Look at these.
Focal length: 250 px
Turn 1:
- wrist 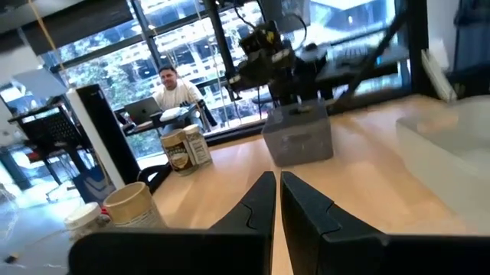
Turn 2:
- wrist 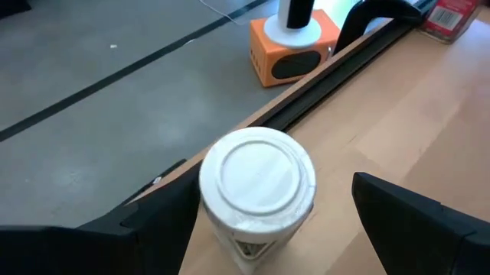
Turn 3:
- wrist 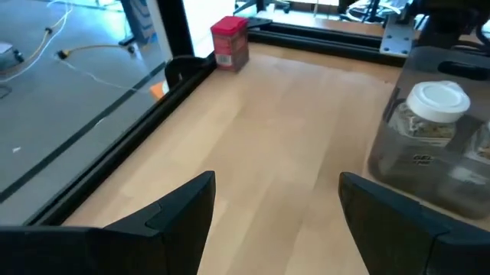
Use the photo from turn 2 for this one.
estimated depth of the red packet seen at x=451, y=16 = 0.29 m
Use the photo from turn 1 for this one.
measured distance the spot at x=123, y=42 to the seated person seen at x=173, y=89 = 1.42 m
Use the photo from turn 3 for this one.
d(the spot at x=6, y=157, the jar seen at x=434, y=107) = 2.13 m
